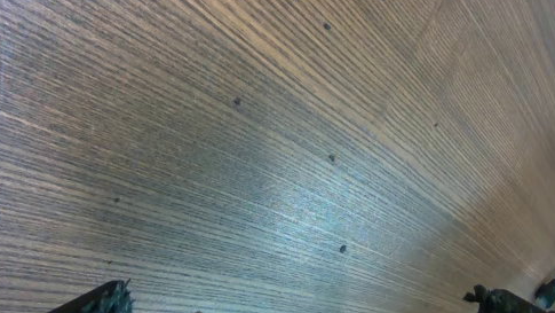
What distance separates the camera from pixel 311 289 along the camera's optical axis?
197mm

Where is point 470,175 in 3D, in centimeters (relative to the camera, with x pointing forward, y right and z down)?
(25.8, 14.1, 1.4)

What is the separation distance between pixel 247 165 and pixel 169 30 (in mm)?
59

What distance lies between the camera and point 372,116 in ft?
0.623

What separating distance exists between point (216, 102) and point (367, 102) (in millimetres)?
80

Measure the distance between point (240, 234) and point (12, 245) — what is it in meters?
0.079

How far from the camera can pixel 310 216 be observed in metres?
0.184

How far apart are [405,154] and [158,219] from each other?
14.0cm

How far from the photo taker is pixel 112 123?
5.02 inches

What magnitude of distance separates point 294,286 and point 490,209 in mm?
196

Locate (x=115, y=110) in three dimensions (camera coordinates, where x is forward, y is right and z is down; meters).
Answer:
(0.127, -0.053, -0.015)

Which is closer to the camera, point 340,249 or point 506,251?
point 340,249

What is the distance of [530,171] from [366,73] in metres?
0.232

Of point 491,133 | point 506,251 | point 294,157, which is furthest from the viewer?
point 506,251

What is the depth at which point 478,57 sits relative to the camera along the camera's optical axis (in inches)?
8.97

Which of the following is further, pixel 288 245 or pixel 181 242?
pixel 288 245

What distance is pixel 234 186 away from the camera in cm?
15.7

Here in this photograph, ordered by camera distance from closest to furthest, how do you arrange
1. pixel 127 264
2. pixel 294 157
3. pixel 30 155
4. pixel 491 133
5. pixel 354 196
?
pixel 30 155 → pixel 127 264 → pixel 294 157 → pixel 354 196 → pixel 491 133

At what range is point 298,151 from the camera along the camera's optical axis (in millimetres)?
170

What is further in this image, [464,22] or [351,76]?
[464,22]

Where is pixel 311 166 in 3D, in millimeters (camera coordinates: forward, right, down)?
(176, 17, 5)

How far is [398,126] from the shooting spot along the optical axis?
0.203 meters

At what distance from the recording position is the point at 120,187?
13.3 centimetres
